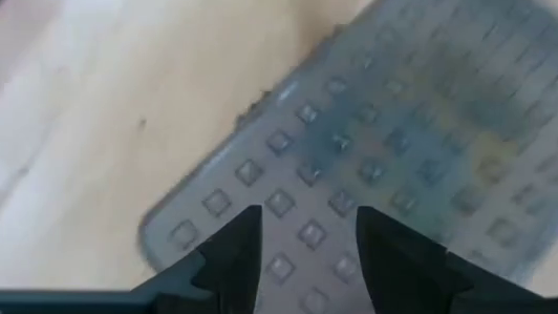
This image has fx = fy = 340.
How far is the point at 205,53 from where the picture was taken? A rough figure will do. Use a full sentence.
The distance between the lens and the point at 205,53 is 24 centimetres.
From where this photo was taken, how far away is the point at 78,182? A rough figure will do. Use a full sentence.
Relative to the camera, the point at 78,182 sits at a depth of 21 centimetres.
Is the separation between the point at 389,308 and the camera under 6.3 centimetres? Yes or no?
No.
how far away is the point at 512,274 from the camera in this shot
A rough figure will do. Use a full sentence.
From where the picture was taken, the point at 512,274 is about 15 centimetres away.
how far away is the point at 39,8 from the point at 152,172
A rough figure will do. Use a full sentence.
The estimated distance from the point at 39,8 to the point at 152,172 is 16 centimetres.
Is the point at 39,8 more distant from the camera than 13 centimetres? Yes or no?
Yes.
